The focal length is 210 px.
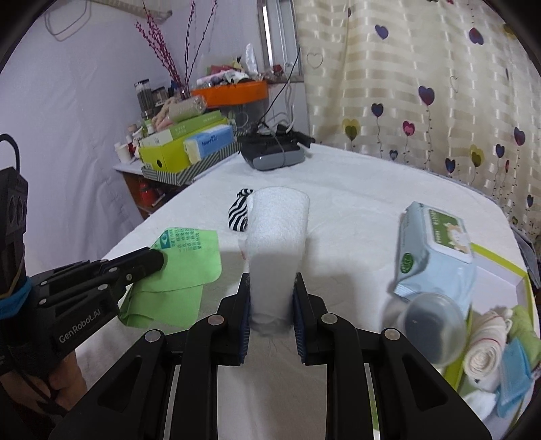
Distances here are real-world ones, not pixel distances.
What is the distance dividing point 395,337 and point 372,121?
25.57 inches

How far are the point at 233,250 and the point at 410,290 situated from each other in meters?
0.223

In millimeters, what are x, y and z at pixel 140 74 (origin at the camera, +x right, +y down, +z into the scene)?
(-662, -782, 696)

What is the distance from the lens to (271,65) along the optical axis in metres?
0.664

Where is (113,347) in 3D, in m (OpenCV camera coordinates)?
(-0.191, 0.147, 0.168)

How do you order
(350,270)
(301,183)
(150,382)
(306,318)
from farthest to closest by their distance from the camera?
(301,183) > (350,270) > (306,318) > (150,382)

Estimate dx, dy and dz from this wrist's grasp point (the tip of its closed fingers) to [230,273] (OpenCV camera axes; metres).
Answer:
(-0.049, 0.022, 0.121)

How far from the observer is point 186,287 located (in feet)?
0.517

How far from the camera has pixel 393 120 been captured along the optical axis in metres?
0.497

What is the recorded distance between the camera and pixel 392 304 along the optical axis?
0.189 metres

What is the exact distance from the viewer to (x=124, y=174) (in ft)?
2.889

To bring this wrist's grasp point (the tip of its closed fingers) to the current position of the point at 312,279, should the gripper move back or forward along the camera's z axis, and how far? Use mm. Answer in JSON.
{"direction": "forward", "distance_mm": 103}

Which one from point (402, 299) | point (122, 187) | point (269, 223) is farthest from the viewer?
point (122, 187)

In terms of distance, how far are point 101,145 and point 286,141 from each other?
3.058ft

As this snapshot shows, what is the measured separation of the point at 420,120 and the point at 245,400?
780mm

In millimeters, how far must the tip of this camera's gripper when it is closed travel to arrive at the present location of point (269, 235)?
33

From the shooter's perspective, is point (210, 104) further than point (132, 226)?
No

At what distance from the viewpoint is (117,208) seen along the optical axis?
0.912 meters

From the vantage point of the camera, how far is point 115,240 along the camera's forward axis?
3.131ft

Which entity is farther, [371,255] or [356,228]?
[356,228]

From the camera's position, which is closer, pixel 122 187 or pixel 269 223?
pixel 269 223

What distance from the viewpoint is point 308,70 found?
0.461 meters

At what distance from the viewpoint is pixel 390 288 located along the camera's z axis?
20.5 centimetres

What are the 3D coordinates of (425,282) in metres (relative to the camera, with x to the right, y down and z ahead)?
(0.147, 0.052, 0.149)

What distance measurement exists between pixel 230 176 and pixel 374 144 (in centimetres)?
46.2

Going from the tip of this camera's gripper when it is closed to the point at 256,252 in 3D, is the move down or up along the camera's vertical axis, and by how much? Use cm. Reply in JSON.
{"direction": "up", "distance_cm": 2.2}

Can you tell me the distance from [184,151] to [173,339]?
55.5 cm
